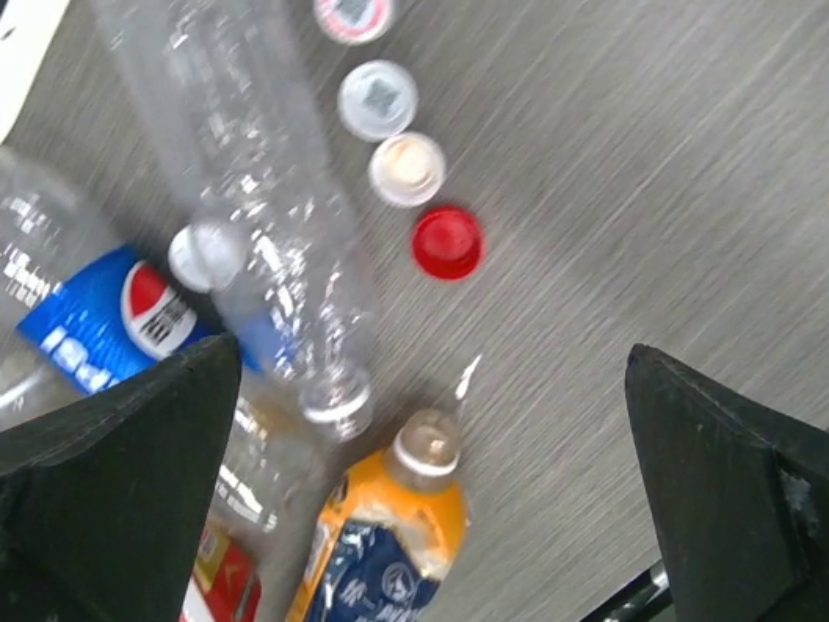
Q: Scanning this photo from bottom to top, which of the red cap at (444, 240) or the white bottle cap at (380, 91) do you reach last?
[A] the red cap
[B] the white bottle cap
A: [B] the white bottle cap
Q: In OpenGL-style texture coordinates with v = 0 at the bottom of the image, which has the greater v, the red cap at (444, 240) or the white bottle cap at (380, 91)?
[A] the white bottle cap
[B] the red cap
A: [A] the white bottle cap
